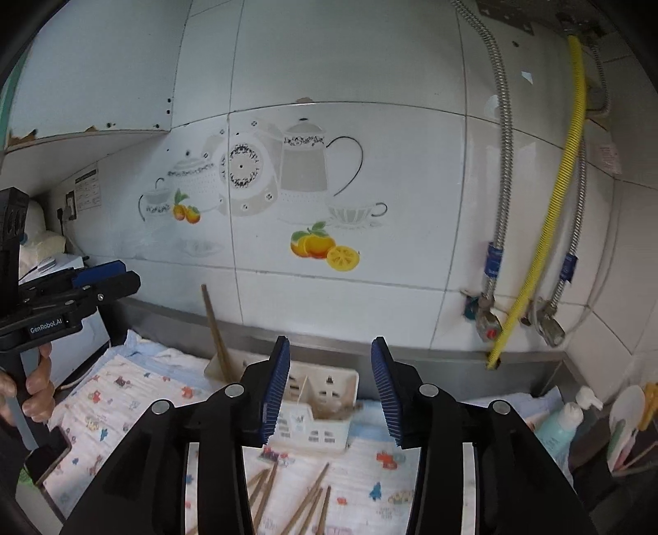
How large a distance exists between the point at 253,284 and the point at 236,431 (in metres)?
0.354

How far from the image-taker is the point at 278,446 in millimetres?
323

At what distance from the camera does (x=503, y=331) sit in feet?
1.100

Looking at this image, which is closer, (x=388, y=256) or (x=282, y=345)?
(x=282, y=345)

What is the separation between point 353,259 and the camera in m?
0.354

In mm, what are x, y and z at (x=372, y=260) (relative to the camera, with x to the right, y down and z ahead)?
(61, -27, 349)

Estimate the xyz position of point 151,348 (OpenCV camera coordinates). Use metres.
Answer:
(-0.416, 0.161, 0.473)

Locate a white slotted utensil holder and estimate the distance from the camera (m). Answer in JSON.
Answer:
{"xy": [321, 411], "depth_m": 0.347}

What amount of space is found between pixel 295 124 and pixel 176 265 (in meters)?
0.333

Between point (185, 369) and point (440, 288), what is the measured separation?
0.506 m

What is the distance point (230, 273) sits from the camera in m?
0.404

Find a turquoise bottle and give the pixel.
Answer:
(559, 428)

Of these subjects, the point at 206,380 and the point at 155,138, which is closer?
the point at 155,138

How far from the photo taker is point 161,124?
28.8cm

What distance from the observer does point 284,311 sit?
41.4 centimetres

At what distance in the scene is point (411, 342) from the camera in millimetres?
392

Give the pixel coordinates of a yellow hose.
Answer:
(547, 230)

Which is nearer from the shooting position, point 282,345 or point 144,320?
point 282,345

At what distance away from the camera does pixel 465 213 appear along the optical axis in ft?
0.971

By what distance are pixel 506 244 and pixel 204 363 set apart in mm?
572

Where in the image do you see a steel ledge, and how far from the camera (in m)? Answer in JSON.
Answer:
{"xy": [411, 358], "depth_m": 0.376}
